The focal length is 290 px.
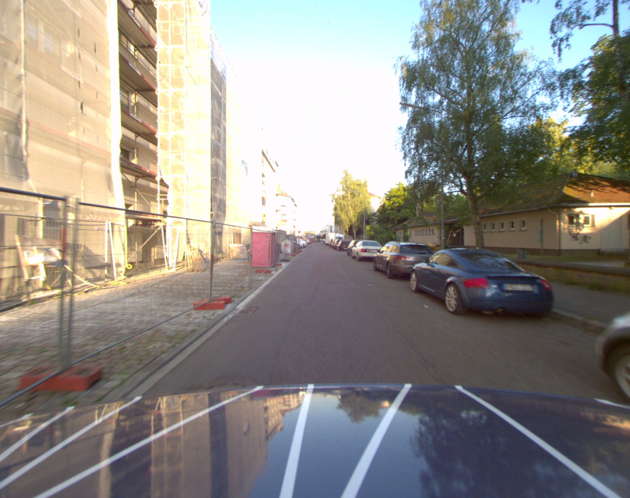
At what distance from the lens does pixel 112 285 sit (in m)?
9.57

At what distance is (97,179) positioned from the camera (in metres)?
11.2

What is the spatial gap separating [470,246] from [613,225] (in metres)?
11.3

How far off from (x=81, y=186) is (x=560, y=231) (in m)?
24.9

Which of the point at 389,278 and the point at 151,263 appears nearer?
the point at 389,278

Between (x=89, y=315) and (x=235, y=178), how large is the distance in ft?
68.9

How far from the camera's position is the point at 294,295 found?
8.84 meters

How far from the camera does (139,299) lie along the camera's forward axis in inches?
311

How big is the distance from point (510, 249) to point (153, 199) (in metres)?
25.1

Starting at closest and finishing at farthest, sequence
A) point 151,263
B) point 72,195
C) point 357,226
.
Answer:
point 72,195, point 151,263, point 357,226

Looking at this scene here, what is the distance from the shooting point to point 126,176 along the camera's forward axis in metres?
12.9

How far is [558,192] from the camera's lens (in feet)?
64.6

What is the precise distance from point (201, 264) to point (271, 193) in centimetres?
4213

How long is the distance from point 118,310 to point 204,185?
33.2 ft

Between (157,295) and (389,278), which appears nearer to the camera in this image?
(157,295)

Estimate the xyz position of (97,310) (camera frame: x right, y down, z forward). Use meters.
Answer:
(-5.03, 1.42, 6.59)

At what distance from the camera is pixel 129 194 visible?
13220 mm

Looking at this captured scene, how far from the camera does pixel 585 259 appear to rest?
17.0 metres

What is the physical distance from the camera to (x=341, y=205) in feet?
197

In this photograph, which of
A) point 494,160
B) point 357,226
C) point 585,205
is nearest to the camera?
point 494,160

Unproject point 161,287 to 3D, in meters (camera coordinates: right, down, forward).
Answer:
(-5.29, 1.30, 9.82)

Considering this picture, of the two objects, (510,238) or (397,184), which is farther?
(397,184)

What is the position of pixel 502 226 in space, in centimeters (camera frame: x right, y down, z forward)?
(1533, -185, 2381)
